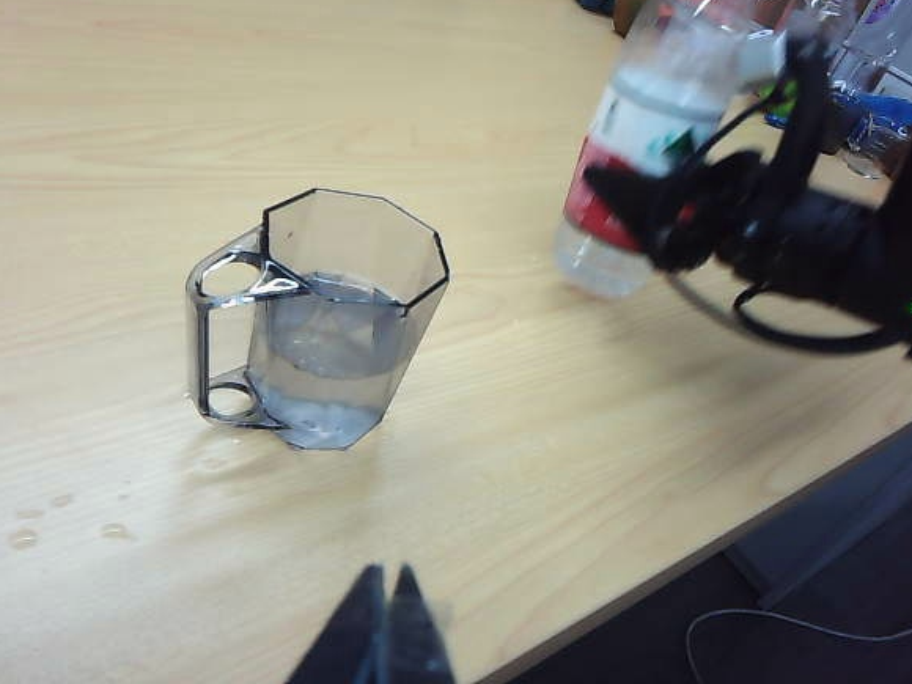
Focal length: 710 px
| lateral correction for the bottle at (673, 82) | right: 0.125 m |
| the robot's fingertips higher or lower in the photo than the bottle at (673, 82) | lower |
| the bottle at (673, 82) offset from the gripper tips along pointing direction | 0.342 m |
